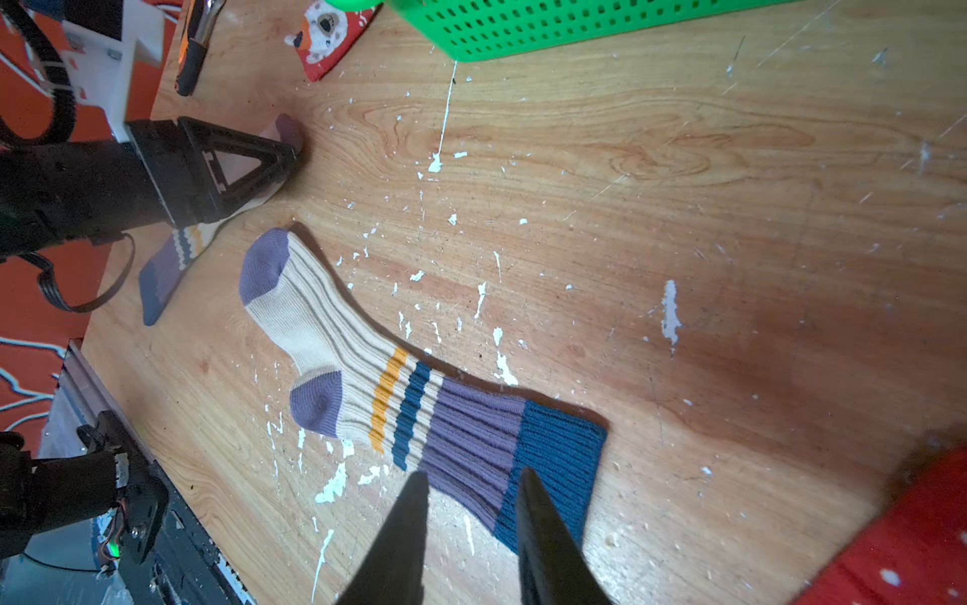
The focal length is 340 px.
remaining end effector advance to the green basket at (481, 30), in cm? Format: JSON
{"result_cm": 18.1}
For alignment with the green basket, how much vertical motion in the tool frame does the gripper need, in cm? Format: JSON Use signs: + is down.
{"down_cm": -12.9}
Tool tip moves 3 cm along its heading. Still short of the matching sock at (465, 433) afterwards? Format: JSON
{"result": true}
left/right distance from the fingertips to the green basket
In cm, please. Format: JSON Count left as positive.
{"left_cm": -0.3}
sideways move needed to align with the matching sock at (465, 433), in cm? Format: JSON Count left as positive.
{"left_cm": 0.6}
